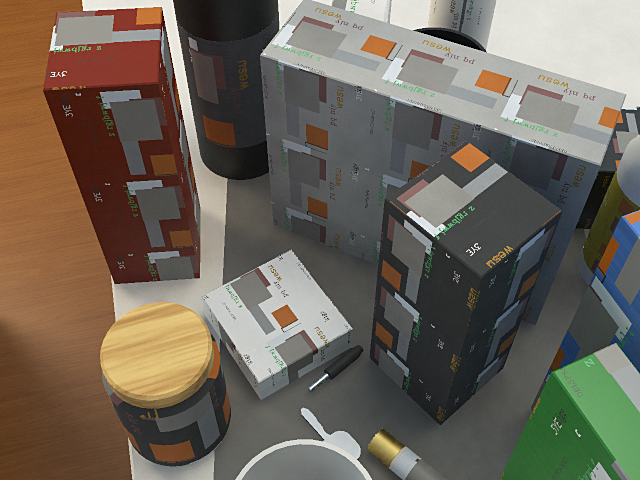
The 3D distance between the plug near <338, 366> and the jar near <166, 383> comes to 0.151 meters.
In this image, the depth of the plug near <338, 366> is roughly 0.585 meters.
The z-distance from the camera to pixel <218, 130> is 0.655 meters.
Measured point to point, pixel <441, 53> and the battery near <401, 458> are 0.264 meters apart.
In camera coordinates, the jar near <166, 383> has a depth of 0.474 meters.
